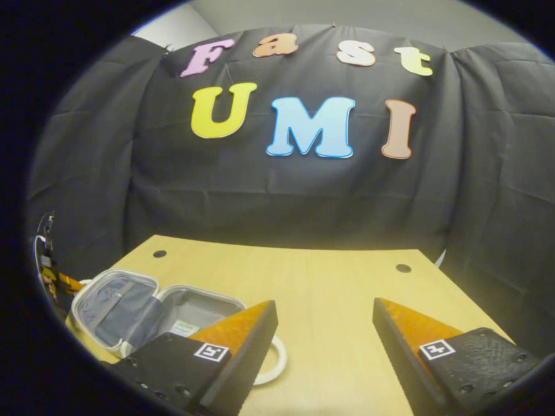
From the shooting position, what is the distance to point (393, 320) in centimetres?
9.1

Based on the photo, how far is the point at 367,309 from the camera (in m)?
0.356

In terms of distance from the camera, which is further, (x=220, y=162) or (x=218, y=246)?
(x=220, y=162)

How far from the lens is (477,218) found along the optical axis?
476mm

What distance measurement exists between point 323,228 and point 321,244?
2.98 inches

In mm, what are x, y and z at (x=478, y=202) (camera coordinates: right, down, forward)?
(767, -40, 474)

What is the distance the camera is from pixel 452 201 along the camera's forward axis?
23.95 inches

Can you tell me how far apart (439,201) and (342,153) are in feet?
1.574

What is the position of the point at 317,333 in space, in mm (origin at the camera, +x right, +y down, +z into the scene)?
(61, 272, 305)

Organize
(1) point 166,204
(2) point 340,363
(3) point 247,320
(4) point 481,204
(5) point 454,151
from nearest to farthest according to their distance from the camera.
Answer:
1. (3) point 247,320
2. (2) point 340,363
3. (4) point 481,204
4. (5) point 454,151
5. (1) point 166,204

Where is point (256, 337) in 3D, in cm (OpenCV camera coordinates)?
(-1.9, 8.7, 9.6)

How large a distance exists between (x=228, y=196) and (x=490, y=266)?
1.097 meters

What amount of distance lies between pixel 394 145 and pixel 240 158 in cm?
60.8

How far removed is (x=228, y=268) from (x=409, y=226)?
0.706m

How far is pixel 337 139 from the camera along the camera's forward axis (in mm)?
679

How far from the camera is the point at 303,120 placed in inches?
27.30

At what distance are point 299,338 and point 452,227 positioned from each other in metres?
0.801

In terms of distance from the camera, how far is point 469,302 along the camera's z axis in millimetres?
273

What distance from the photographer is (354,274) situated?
49.9 centimetres

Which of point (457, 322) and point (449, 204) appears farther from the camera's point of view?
point (449, 204)

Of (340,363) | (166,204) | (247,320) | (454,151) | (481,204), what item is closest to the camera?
(247,320)

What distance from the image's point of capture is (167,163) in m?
0.836

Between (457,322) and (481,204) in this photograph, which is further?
(481,204)
